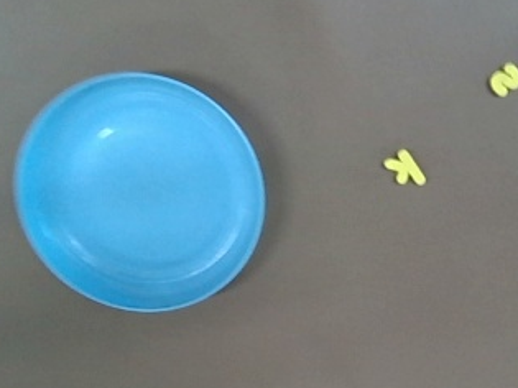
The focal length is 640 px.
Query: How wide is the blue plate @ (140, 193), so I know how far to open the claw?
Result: Somewhere near 0.200 m.
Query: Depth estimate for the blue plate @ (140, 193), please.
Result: Looks like 0.531 m.
